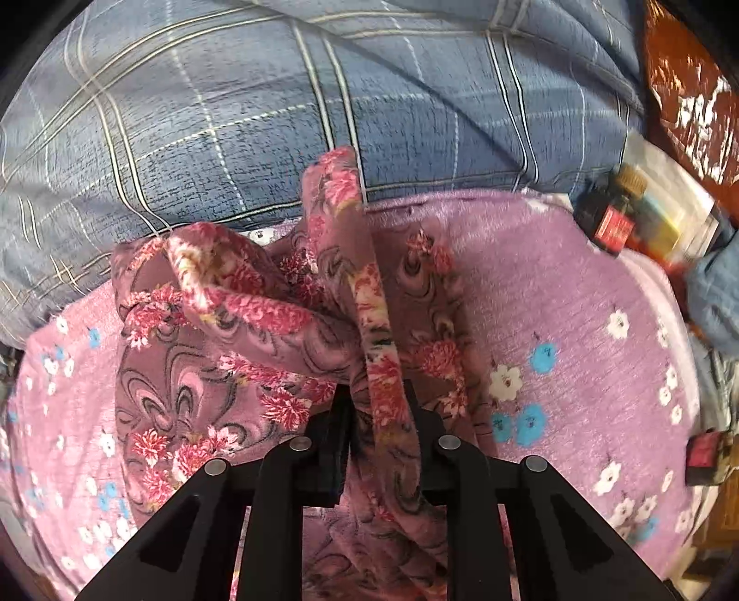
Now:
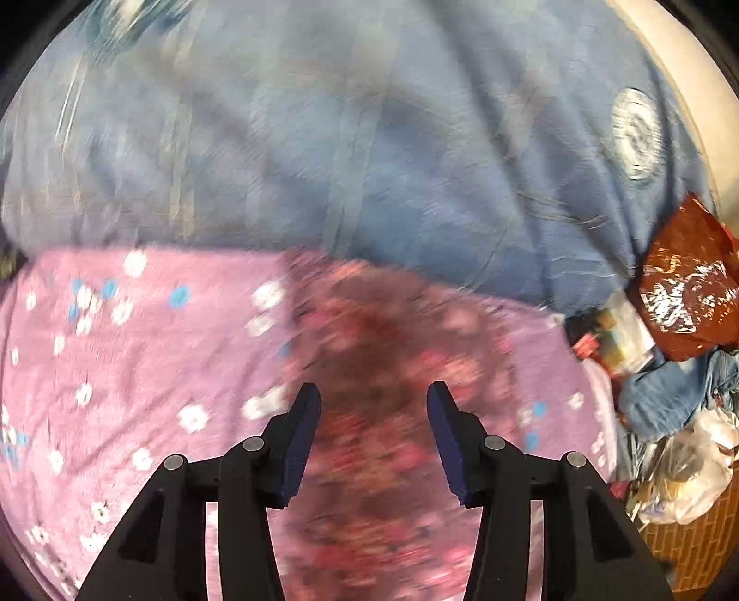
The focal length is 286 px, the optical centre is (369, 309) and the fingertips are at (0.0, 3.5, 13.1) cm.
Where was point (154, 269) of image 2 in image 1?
[71, 324]
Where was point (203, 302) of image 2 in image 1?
[107, 336]
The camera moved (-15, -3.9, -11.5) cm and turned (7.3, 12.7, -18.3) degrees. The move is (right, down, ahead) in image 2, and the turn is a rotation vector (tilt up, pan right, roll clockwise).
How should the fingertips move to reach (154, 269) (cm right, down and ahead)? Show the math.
Same point in image 1: (71, 324)
Lens distortion: too large to triangulate
Estimated depth ≈ 22.2 cm
Right of the camera ≈ -21.4 cm
Down from the camera ≈ -4.0 cm
From the fingertips = (right, down, depth) − fingertips = (-21.4, -4.0, 22.2) − (0.0, 3.5, 13.1) = (-21.4, -7.5, 9.1) cm
If I closed now, would that point be between the fingertips? no
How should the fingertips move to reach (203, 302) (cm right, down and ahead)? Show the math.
Same point in image 1: (107, 336)
Lens distortion: too large to triangulate
Estimated depth ≈ 22.9 cm
Right of the camera ≈ -15.1 cm
Down from the camera ≈ -0.7 cm
From the fingertips = (right, down, depth) − fingertips = (-15.1, -0.7, 22.9) − (0.0, 3.5, 13.1) = (-15.1, -4.2, 9.8) cm
If I closed now, would that point be between the fingertips? no
